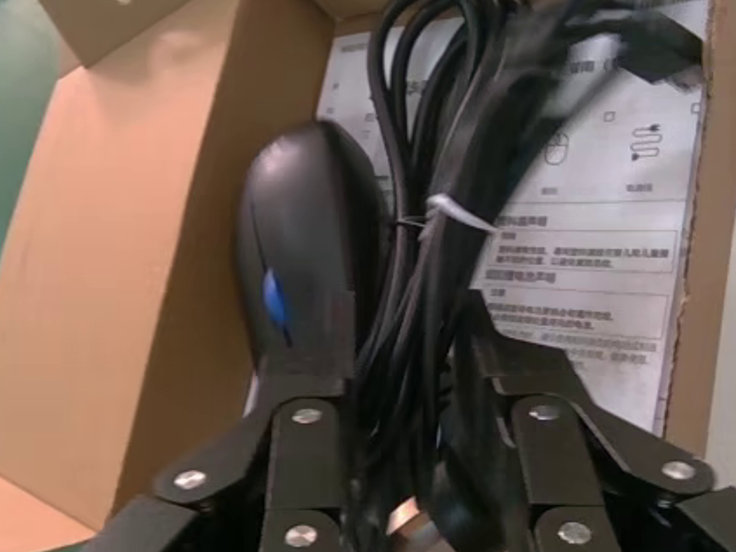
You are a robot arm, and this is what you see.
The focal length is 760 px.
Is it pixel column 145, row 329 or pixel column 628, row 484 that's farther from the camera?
pixel column 145, row 329
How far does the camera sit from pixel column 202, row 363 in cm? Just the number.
29.5
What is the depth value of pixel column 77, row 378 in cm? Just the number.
31.8
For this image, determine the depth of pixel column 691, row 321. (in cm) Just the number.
19.9
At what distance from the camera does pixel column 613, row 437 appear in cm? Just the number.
11.5
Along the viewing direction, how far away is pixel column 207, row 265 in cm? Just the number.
29.9
